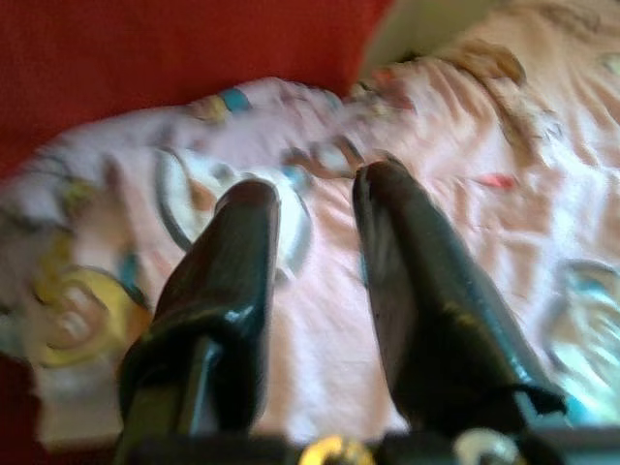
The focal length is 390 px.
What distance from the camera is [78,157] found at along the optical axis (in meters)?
0.393

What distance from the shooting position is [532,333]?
352 millimetres

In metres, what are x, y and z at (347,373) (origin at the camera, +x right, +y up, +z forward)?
(0.034, -0.119, 0.319)

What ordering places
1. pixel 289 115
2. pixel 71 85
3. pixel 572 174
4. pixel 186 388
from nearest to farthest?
pixel 186 388 < pixel 71 85 < pixel 572 174 < pixel 289 115

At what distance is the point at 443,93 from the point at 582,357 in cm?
45.9

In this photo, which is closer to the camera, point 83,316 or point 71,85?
point 83,316

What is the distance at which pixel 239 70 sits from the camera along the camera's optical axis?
502mm

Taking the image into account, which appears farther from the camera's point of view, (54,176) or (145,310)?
(54,176)

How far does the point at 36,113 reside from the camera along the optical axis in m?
0.363

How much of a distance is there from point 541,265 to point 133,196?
1.276ft

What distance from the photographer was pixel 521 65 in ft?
2.397

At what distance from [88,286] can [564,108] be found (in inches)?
28.96

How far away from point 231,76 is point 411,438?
51.3cm

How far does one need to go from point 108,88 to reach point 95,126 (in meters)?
0.051

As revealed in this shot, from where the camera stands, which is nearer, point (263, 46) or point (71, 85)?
point (71, 85)

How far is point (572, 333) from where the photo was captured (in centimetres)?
35.5

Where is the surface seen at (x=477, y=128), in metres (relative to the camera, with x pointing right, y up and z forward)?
(0.259, 0.153, 0.578)

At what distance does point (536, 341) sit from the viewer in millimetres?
348

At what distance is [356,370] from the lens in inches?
12.65

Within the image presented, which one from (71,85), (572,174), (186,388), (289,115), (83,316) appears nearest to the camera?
(186,388)

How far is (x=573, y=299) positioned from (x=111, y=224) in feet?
1.416

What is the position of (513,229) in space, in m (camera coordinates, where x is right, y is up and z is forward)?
(0.223, 0.001, 0.410)

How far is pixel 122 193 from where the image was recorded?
31.4 cm
